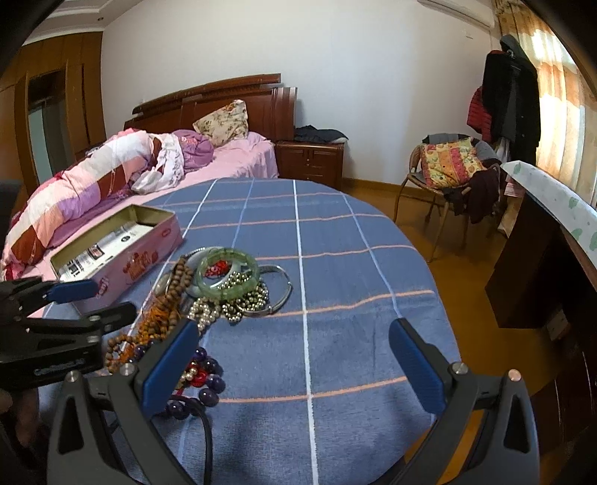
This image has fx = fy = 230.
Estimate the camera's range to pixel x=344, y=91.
5.1 feet
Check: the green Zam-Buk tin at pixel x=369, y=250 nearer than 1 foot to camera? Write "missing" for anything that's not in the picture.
missing
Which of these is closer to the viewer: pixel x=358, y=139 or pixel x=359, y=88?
pixel x=359, y=88
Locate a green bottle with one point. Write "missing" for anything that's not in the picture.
missing
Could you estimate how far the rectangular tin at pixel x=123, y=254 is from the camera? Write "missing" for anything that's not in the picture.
0.7 feet
